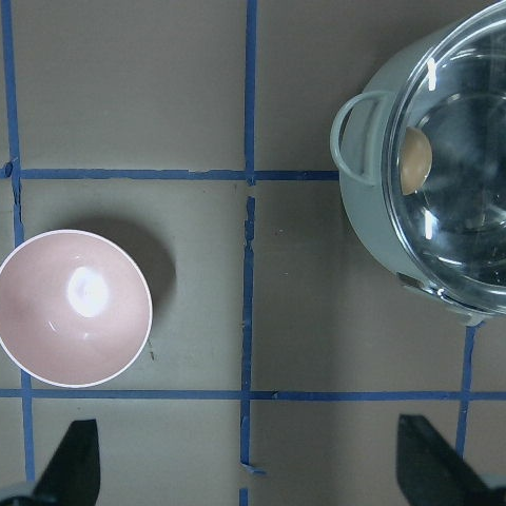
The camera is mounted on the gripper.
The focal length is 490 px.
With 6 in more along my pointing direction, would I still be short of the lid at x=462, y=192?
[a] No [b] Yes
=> b
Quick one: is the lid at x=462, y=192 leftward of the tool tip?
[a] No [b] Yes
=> a
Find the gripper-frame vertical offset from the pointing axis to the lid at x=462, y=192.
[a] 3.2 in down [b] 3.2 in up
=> b
